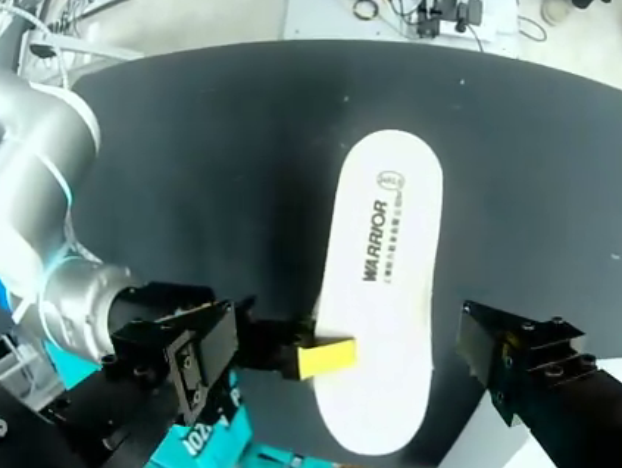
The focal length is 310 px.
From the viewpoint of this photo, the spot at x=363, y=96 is 29.7 cm away.
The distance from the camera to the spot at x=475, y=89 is 26.0 cm.
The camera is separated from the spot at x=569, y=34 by 67.9 cm.
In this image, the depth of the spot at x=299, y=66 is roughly 30.7 cm.
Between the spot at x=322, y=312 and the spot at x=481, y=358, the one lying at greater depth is the spot at x=322, y=312.
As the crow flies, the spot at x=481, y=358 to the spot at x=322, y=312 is 12.7 cm.
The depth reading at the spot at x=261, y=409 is 48.2 cm.
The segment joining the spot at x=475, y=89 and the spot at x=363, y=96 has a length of 12.0 cm.
